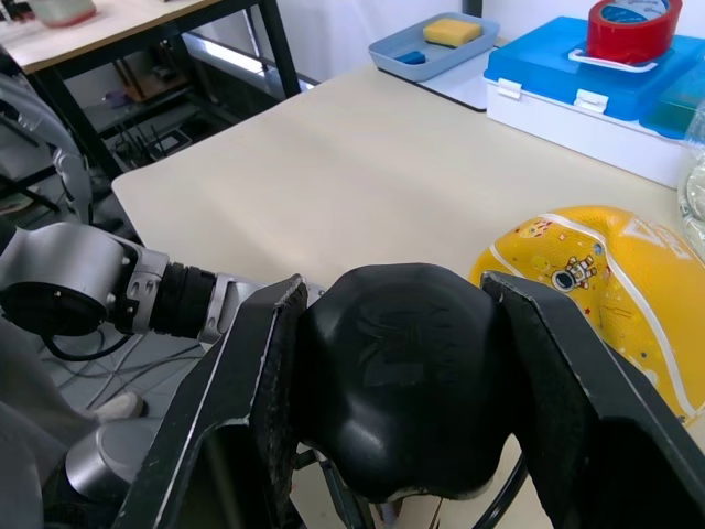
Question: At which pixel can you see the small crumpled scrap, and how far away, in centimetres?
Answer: Can't see any small crumpled scrap

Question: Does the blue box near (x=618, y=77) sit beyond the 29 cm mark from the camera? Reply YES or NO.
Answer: YES

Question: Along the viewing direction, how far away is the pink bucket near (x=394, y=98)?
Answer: No pink bucket in this image

